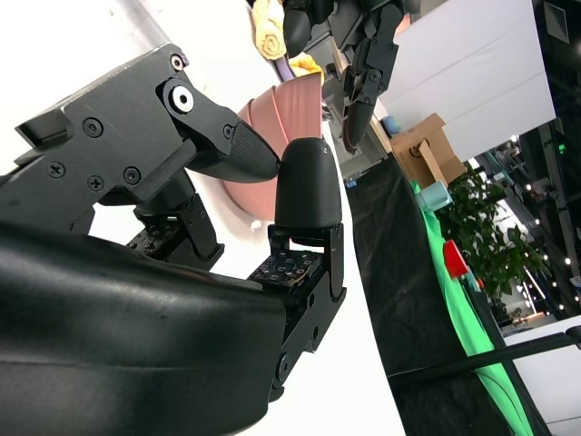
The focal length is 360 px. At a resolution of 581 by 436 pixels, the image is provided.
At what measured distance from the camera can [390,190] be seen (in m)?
1.08

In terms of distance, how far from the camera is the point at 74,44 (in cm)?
24.2

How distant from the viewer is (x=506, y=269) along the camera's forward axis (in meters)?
3.23

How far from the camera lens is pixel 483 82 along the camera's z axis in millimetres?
2063

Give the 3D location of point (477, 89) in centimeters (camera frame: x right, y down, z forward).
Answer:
(108.2, -76.7, 208.5)

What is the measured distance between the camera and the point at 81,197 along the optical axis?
0.221 feet

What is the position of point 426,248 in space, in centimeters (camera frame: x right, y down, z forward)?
(34.6, 7.4, 92.9)

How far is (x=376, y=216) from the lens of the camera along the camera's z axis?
1.05 meters

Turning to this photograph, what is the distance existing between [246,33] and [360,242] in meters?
0.61

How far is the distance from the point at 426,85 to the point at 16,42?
2190 millimetres

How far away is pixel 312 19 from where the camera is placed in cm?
31.4

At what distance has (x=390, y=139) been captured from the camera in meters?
2.13

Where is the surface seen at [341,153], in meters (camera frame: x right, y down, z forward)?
(0.269, -0.368, 1.975)

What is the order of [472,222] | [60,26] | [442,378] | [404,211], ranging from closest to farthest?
[60,26]
[442,378]
[404,211]
[472,222]

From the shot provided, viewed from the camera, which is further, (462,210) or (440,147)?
(462,210)

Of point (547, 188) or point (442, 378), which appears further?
point (547, 188)

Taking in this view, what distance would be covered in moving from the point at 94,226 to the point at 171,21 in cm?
30.7

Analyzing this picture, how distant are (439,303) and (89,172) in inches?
34.62

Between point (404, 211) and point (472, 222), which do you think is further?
point (472, 222)

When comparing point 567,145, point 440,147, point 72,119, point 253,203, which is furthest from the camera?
point 567,145

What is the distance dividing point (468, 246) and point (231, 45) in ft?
11.12

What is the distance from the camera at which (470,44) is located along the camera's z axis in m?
1.95

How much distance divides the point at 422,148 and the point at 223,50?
1587mm
